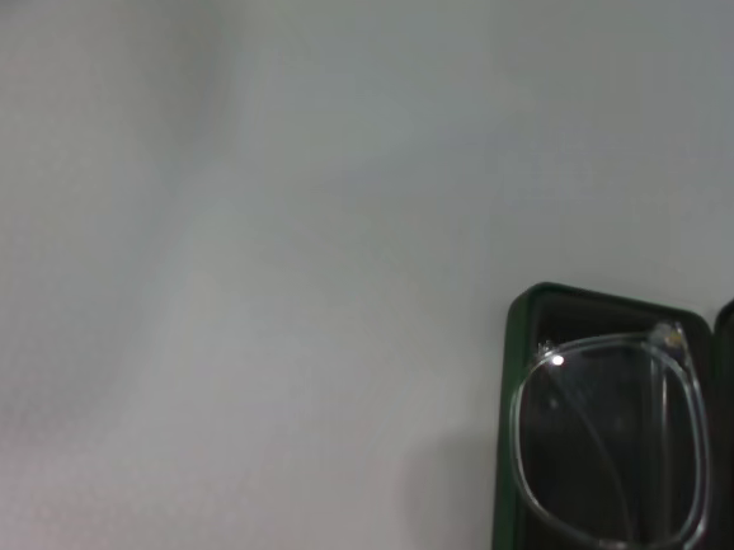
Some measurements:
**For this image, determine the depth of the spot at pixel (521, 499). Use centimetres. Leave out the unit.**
22.1

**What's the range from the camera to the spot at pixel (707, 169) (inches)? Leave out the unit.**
11.8

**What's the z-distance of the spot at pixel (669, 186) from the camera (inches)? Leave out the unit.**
11.5

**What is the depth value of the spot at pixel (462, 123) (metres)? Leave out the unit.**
0.278

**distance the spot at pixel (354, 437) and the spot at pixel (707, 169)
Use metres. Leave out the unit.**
0.176

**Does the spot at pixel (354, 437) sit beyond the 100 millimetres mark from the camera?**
yes

